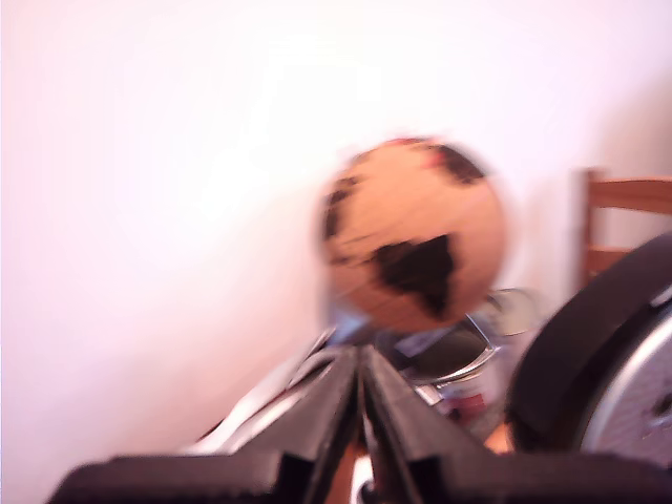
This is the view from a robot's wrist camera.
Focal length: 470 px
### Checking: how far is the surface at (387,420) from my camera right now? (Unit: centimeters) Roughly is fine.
Approx. 9 centimeters

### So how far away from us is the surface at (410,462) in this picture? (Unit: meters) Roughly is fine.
Approx. 0.07 meters

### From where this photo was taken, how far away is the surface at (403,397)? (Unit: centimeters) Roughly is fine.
Approx. 10 centimeters

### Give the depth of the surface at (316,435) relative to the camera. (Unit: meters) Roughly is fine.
Approx. 0.08 meters

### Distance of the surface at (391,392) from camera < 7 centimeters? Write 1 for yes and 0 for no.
0

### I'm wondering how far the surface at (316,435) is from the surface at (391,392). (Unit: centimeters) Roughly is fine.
Approx. 2 centimeters

